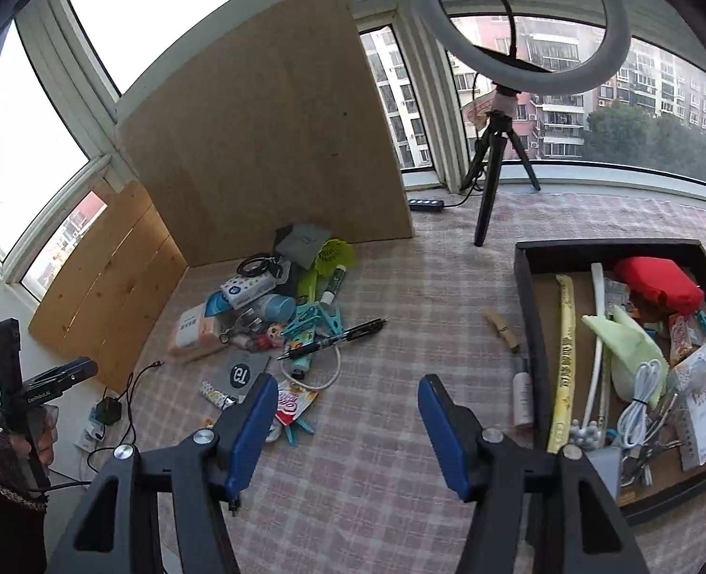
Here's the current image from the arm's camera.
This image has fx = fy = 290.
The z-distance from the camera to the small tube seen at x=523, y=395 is 23.3 centimeters.
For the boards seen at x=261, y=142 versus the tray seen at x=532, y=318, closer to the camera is the tray.
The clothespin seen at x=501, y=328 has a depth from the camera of 29.2 centimeters.
